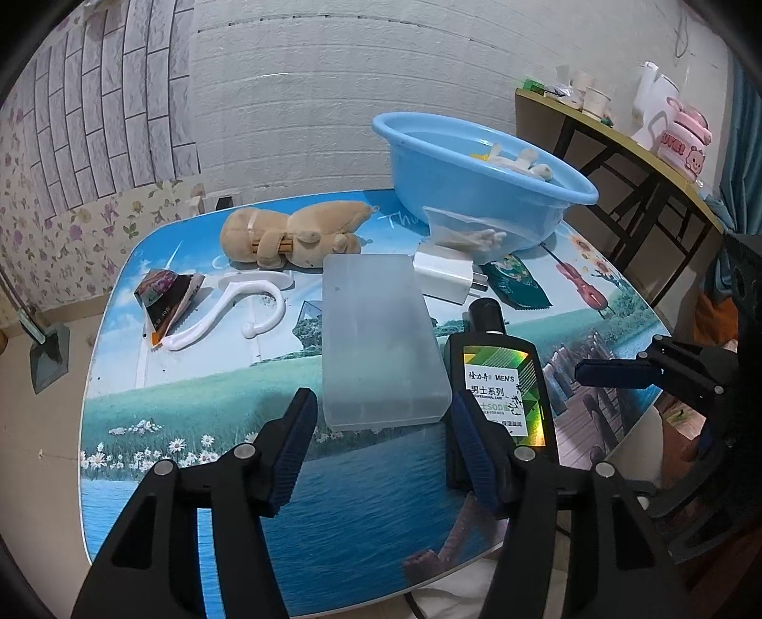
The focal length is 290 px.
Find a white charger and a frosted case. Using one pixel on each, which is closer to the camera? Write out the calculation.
White charger: at (443, 281), depth ≈ 20.2 cm
Frosted case: at (376, 333), depth ≈ 15.0 cm
Compare the depths: 15.0 < 20.2
Closer: frosted case
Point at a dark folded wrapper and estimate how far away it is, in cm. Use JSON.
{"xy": [166, 297], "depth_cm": 15.8}
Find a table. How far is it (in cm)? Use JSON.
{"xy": [190, 404], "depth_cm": 13.7}
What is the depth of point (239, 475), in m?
0.063
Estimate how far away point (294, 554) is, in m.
0.097
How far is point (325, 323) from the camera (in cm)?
15.1
